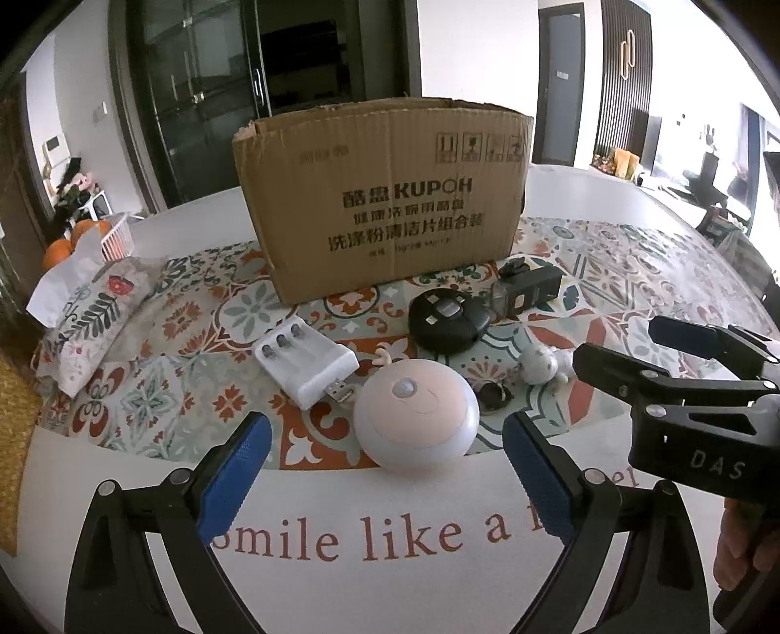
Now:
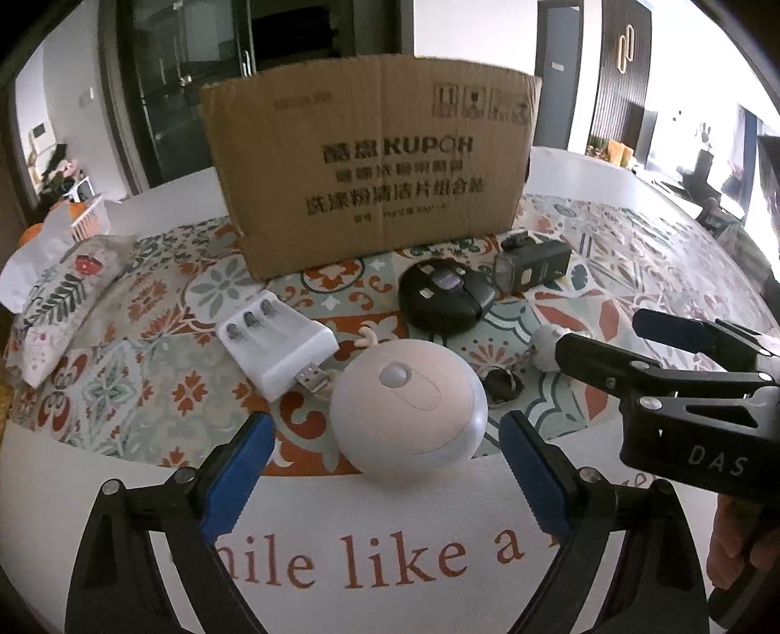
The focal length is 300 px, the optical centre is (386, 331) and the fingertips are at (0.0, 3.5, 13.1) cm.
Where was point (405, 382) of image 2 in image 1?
[412, 393]
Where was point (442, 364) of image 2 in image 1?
[442, 379]
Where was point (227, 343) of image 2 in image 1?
[263, 361]
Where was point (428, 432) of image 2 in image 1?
[429, 434]
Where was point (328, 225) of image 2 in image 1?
[347, 259]
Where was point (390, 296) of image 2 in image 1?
[401, 320]
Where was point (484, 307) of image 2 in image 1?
[481, 330]
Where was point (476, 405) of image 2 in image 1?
[468, 412]
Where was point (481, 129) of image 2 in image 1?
[479, 170]
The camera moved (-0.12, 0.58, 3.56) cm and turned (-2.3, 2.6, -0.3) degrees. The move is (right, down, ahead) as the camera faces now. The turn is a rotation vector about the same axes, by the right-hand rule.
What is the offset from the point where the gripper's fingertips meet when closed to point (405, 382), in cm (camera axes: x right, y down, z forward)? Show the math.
In image 1: (412, 393)
Lens distortion: small
With the camera's turn undone = (412, 393) rotated by (2.3, -2.6, 0.3) degrees = (398, 380)
Shift in x = 398 − 405 = -7 px, too small to triangulate
Estimated depth ≈ 12.3 cm
Right of the camera = (x − centre x) × depth ÷ focal length = (405 − 386) × 12.3 ÷ 300 = 0.8 cm
Down from the camera = (y − centre y) × depth ÷ focal length = (382 − 331) × 12.3 ÷ 300 = 2.1 cm
From the fingertips = (right, down, depth) − fingertips = (0.8, 2.1, 12.3) − (0.0, 3.5, 13.1) = (0.8, -1.4, -0.8) cm
Would closing now pinch that exact spot? maybe
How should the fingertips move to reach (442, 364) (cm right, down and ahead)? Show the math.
In image 1: (442, 379)
Lens distortion: small
With the camera's turn undone = (442, 379) rotated by (2.3, -2.6, 0.3) degrees = (428, 367)
Shift in x = 428 − 442 = -14 px
Pixels from centre = 428 − 386 = 42 px
Depth = (focal length × move right − pixels from centre × move ahead) ÷ shift = (300 × (-0.12) − 42 × 3.56) ÷ (-14) = (-36 − 149.52) ÷ (-14) = -185.52 ÷ (-14) = 13.3 cm
Right of the camera = (x − centre x) × depth ÷ focal length = (442 − 386) × 13.3 ÷ 300 = 2.5 cm
Down from the camera = (y − centre y) × depth ÷ focal length = (364 − 331) × 13.3 ÷ 300 = 1.5 cm
From the fingertips = (right, down, depth) − fingertips = (2.5, 1.5, 13.3) − (0.0, 3.5, 13.1) = (2.5, -2.0, 0.2) cm
Would closing now pinch that exact spot? no
